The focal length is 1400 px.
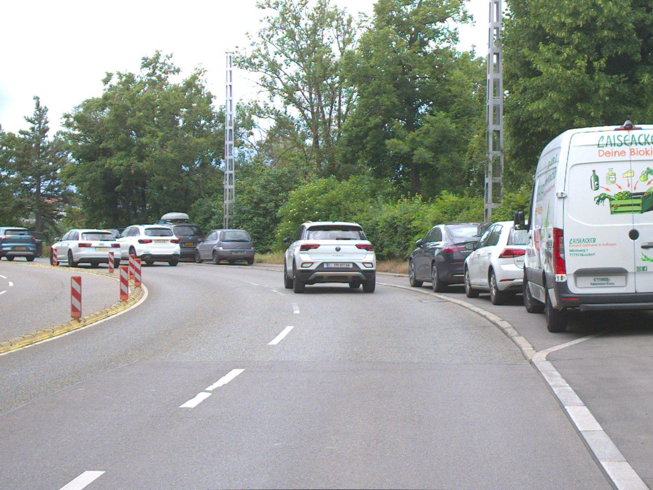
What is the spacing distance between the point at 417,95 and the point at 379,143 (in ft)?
7.95

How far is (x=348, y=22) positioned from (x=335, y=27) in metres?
1.04

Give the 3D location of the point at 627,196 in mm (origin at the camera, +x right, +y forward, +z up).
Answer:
(3693, 17138, 586)

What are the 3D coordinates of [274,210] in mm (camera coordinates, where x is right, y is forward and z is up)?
(-2210, 59684, 1459)

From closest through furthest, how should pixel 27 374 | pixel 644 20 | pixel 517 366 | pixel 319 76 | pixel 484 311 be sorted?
pixel 27 374 < pixel 517 366 < pixel 484 311 < pixel 644 20 < pixel 319 76

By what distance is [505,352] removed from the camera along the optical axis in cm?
1645

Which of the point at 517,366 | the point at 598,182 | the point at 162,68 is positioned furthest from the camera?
the point at 162,68

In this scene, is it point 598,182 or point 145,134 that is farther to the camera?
point 145,134

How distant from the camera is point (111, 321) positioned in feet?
70.8

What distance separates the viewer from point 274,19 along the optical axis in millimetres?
67379

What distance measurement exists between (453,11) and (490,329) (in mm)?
33219

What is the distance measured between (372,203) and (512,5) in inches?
835

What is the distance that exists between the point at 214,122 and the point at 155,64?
7.19 meters

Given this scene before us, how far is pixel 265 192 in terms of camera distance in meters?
60.0

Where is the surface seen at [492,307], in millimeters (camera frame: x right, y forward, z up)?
(2851, 23986, -1061)

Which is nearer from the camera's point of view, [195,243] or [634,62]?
[634,62]

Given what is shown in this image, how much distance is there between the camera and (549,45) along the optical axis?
1383 inches

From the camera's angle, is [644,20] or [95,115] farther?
[95,115]

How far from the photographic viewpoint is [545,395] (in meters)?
12.5

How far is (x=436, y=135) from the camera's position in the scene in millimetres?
49155

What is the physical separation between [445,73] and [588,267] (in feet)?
113

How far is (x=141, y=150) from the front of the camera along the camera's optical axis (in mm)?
66744

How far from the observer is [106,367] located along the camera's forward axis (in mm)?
14633
